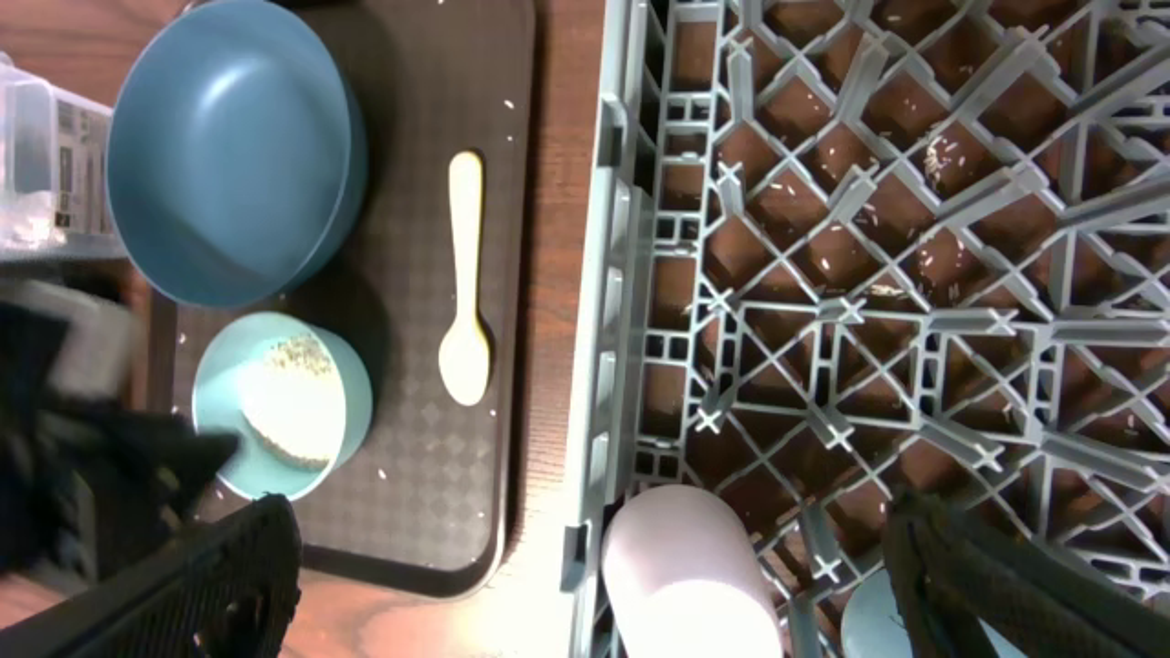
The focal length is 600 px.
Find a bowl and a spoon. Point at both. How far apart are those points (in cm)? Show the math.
Bowl: at (258, 474), depth ≈ 39.0 cm
Spoon: at (465, 353), depth ≈ 37.6 cm
Offset in the image plane ≈ 16.2 cm
Depth offset = 39.0 - 37.6 = 1.4 cm
Total distance = sqrt(offset in the image plane^2 + depth offset^2) = sqrt(16.2^2 + 1.4^2) = 16.3 cm
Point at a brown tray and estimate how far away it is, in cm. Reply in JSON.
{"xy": [399, 520], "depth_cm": 39.6}
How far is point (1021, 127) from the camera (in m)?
0.291
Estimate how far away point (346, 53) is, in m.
0.411
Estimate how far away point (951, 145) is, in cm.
30.1
